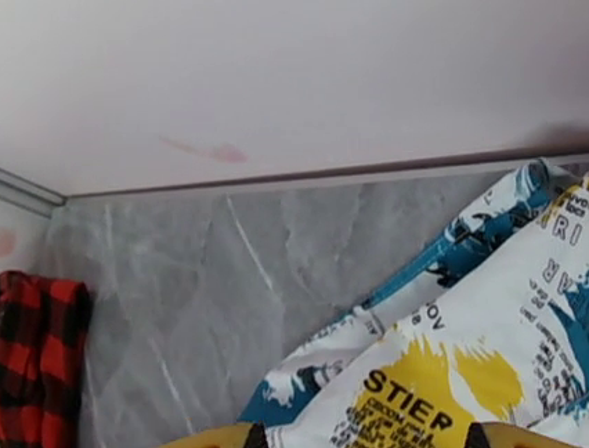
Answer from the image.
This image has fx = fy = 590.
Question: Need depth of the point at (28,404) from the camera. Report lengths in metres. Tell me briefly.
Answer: From the viewpoint of this photo, the point at (28,404) is 0.518 metres away.

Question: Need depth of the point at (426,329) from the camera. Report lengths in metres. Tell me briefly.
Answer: From the viewpoint of this photo, the point at (426,329) is 0.243 metres away.

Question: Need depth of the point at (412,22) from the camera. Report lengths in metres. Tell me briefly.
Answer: From the viewpoint of this photo, the point at (412,22) is 0.198 metres away.

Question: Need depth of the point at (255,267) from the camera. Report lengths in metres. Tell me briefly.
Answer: From the viewpoint of this photo, the point at (255,267) is 0.381 metres away.

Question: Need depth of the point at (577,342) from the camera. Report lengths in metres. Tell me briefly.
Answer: From the viewpoint of this photo, the point at (577,342) is 0.197 metres away.

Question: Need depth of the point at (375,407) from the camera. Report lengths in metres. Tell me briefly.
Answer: From the viewpoint of this photo, the point at (375,407) is 0.241 metres away.

